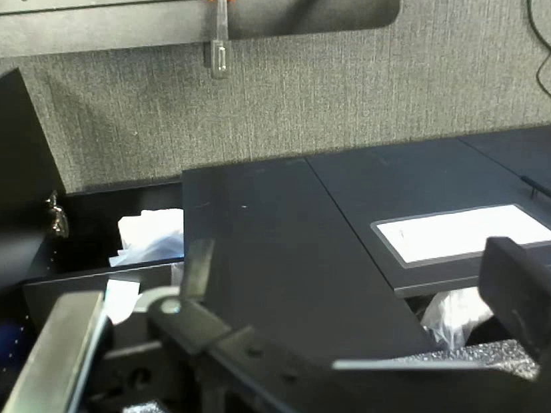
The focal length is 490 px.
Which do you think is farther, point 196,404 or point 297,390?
point 196,404

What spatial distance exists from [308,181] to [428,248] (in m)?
0.369

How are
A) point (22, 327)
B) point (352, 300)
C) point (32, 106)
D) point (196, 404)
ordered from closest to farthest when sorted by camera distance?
point (196, 404) → point (352, 300) → point (22, 327) → point (32, 106)

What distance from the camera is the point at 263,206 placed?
1.015 metres

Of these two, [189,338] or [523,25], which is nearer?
[189,338]

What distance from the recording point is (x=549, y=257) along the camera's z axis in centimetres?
79.4

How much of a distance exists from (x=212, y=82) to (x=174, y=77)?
9.4cm

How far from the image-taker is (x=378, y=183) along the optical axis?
3.573ft

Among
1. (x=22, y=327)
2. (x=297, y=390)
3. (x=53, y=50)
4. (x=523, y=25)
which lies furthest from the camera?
(x=523, y=25)

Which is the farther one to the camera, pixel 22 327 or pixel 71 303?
pixel 22 327

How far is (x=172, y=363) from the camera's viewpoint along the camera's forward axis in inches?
4.39

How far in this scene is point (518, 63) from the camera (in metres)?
1.333

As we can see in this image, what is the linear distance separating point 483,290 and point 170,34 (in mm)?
380

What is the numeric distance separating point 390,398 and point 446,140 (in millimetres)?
1321

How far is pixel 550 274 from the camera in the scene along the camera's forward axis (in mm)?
133

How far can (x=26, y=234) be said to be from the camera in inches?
36.30

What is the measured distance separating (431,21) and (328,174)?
0.483m

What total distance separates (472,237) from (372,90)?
579 mm

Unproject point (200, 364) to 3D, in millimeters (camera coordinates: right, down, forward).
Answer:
(-14, 30, 94)

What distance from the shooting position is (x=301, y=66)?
124.1 centimetres

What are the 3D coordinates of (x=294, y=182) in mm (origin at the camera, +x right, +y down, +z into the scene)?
(43, -55, 1128)

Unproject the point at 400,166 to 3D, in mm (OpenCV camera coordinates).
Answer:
(297, -94, 1167)

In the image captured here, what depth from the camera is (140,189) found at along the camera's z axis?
119.3 centimetres
